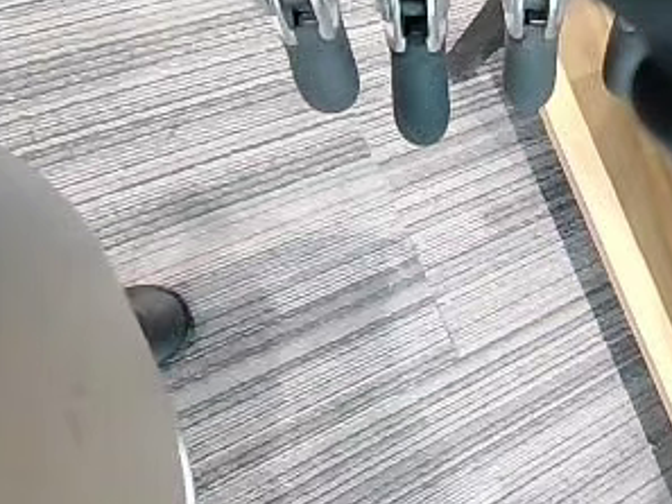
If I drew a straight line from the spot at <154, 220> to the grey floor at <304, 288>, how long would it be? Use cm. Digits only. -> 12.4
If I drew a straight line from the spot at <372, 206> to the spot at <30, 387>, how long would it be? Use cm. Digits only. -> 44.2
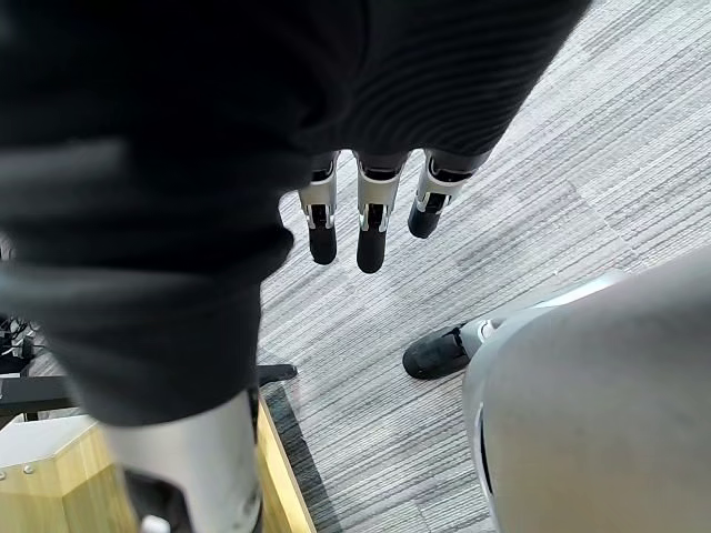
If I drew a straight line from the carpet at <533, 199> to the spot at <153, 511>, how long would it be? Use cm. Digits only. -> 59.1
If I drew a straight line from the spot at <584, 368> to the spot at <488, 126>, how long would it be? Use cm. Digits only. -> 8.8
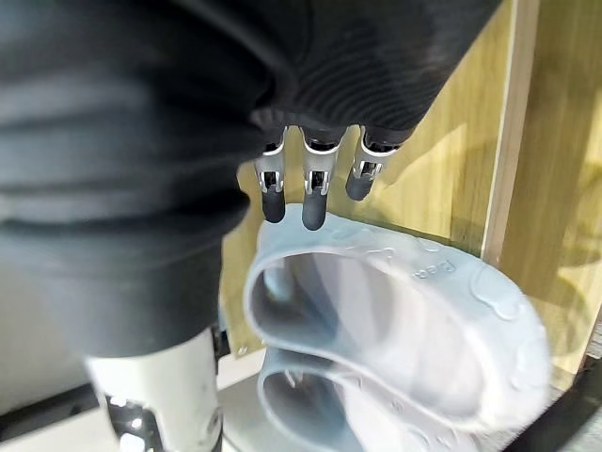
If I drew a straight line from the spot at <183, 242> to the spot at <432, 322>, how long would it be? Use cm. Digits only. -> 13.6
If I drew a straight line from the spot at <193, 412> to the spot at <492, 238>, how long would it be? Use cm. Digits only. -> 14.0
